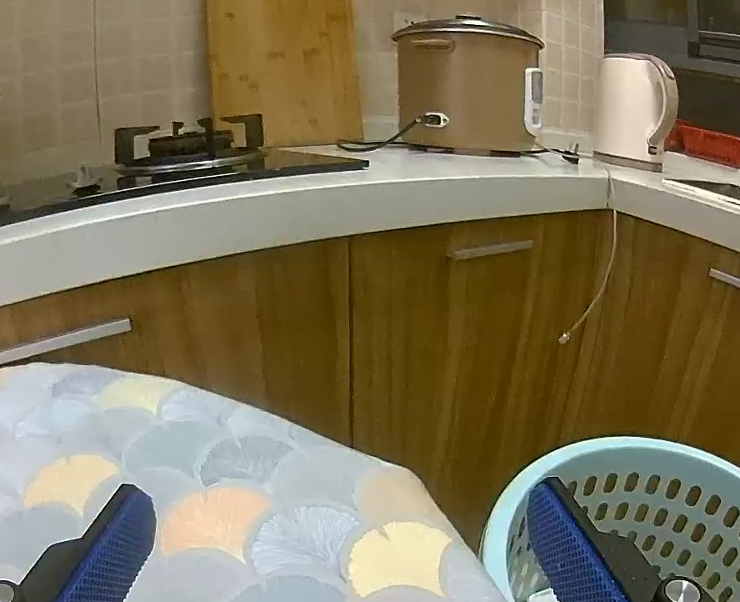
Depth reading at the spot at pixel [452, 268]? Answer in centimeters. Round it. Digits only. 60
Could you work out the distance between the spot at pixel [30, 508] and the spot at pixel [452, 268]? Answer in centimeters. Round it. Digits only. 50
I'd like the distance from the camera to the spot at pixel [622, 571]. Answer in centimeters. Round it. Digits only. 7
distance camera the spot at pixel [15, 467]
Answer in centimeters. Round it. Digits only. 24
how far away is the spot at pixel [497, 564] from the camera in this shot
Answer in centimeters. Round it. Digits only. 26
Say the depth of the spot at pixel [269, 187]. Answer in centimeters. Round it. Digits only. 46
